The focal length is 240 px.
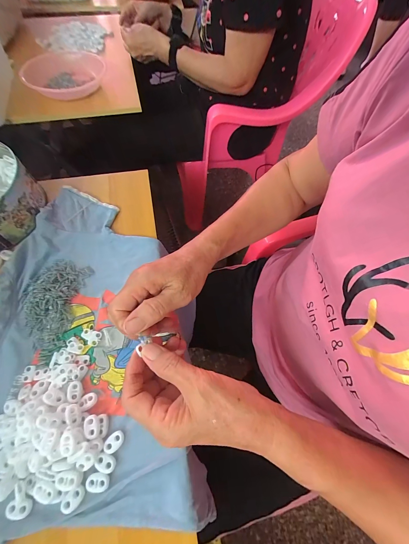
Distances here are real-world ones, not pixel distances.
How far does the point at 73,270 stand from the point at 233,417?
0.972ft

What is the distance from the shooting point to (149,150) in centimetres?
87.5

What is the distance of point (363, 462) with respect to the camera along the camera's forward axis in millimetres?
205

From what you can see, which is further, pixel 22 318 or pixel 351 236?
pixel 22 318

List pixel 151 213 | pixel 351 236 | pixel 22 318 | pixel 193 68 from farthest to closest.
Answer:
pixel 193 68
pixel 151 213
pixel 22 318
pixel 351 236

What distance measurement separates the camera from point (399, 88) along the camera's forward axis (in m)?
0.171

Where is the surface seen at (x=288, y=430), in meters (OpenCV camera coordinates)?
(0.069, 0.130, 0.193)

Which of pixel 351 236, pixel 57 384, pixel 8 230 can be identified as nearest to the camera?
pixel 351 236

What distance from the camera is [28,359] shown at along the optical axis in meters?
0.292

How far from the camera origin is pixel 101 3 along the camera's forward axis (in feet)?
3.179

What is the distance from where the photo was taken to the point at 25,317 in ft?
1.032

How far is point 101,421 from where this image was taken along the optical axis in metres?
0.262

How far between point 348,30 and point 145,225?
26.91 inches

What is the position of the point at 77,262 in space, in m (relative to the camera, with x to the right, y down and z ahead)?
(-0.193, -0.015, 0.358)

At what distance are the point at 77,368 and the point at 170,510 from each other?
17.6 centimetres

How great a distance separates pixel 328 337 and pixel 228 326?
0.975 feet

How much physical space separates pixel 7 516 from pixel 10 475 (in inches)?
1.23

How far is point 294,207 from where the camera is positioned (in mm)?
350

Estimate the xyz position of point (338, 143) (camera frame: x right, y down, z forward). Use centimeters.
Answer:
(14.2, -13.7, 25.0)

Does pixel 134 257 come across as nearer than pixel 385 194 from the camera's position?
No

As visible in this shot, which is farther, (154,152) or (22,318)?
(154,152)

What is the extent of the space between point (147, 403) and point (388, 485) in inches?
8.38

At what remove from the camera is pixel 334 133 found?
0.833ft
